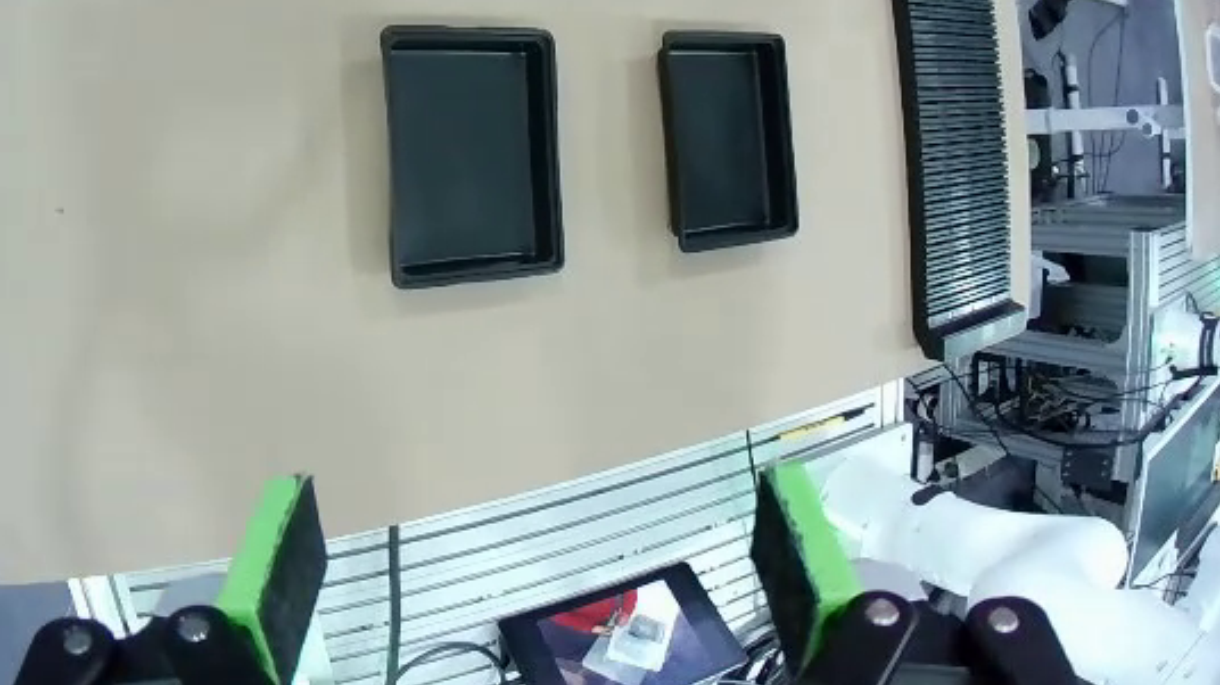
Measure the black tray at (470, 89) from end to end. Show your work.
Physical size ~ 19.1 cm
Edge pixels: (467, 27), (477, 279)
Size in the image = sqrt((477 - 467)**2 + (279 - 27)**2) = 252 px
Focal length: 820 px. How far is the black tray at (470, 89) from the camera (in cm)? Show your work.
Distance = focal length * physical size / size in the image = 820 * 19.1 / 252 = 62.2 cm
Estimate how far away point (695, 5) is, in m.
0.72
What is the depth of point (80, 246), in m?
0.51
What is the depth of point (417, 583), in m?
0.79
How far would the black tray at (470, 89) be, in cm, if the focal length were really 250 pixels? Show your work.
Distance = focal length * physical size / size in the image = 250 * 19.1 / 252 = 18.9 cm
